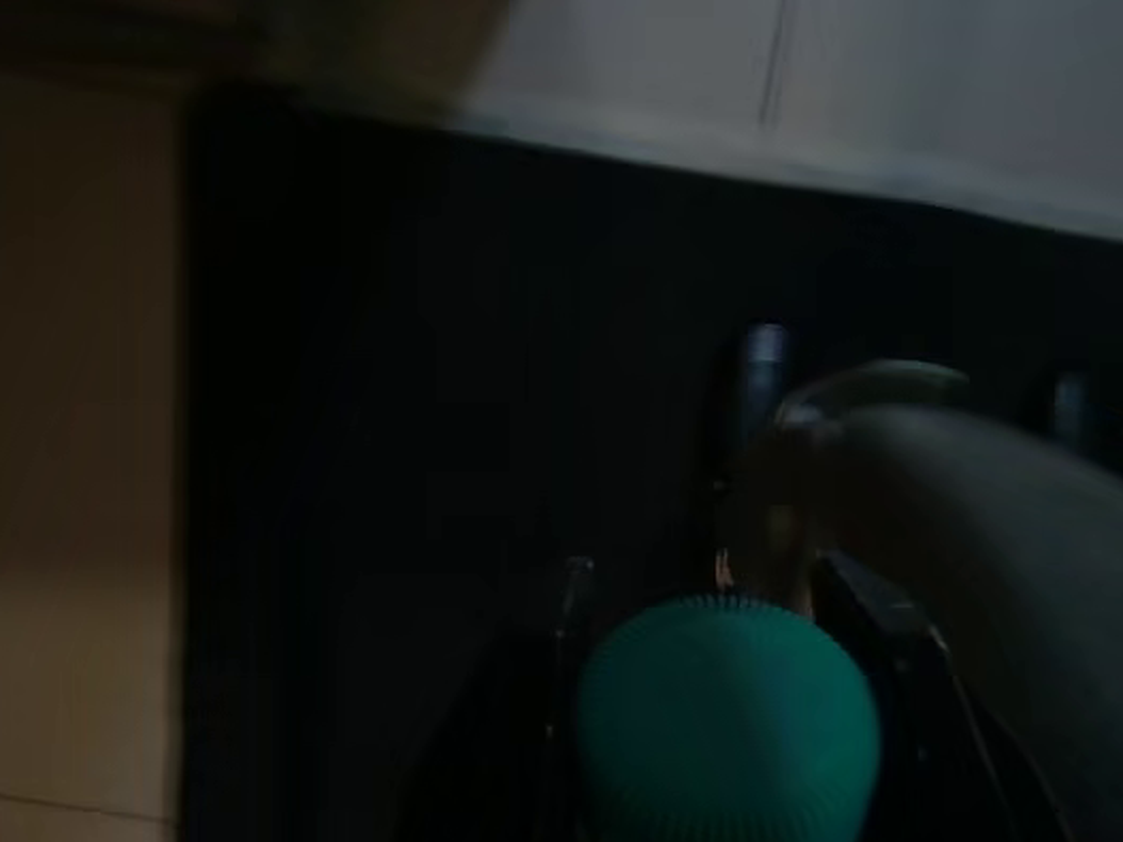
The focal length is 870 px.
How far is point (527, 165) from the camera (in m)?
0.59
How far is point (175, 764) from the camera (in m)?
0.67
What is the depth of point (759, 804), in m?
0.07
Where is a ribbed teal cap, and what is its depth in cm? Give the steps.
Position in the image: (727, 719)
Edge pixels: (582, 764), (876, 764)
Size in pixels = 876 − 582 = 294 px
Real size ≈ 2.5 cm
Depth = focal length × real size / size in pixels = 870 × 2.5 / 294 = 7.4 cm
